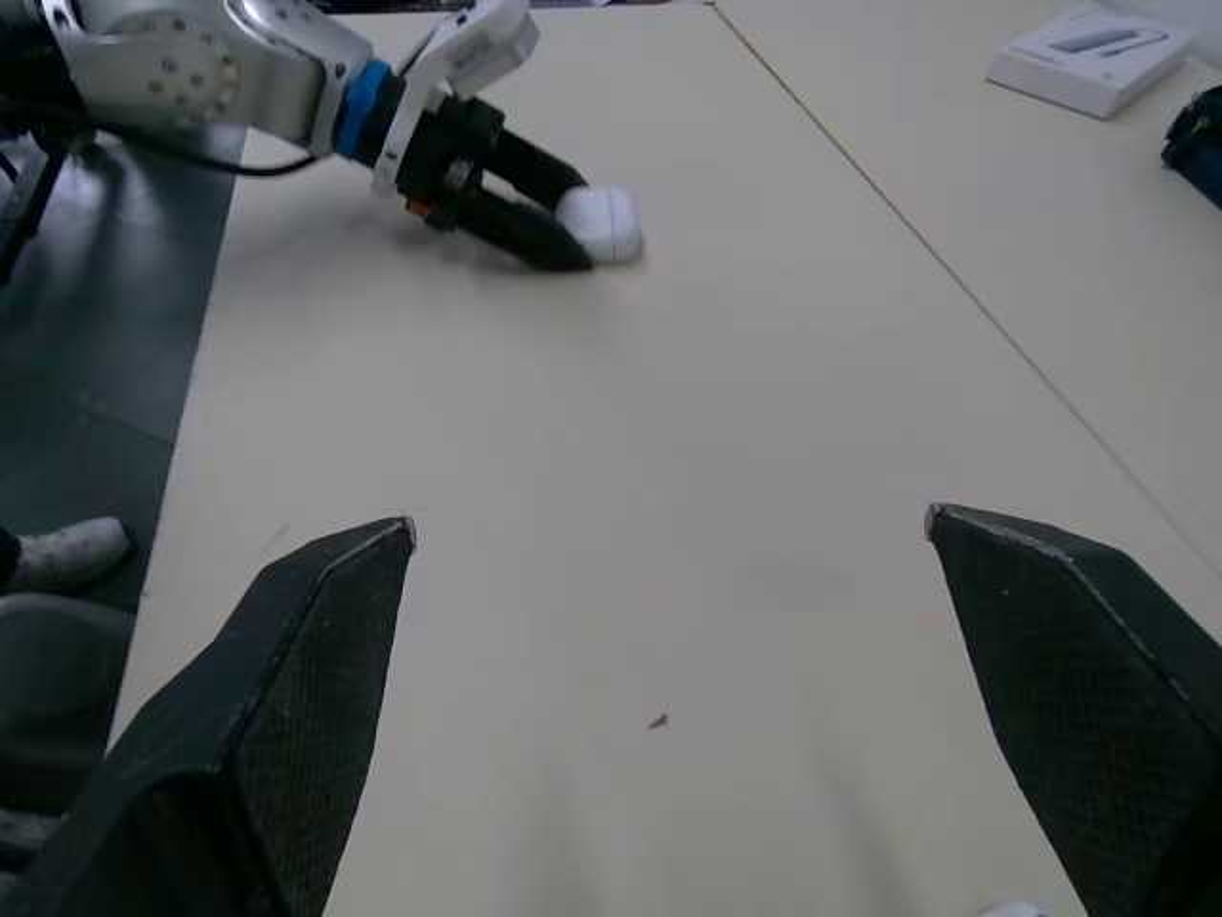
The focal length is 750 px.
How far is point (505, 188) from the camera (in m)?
0.430
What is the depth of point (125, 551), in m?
1.010
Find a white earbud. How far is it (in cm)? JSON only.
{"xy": [600, 214], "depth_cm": 39.6}
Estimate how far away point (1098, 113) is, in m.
0.536
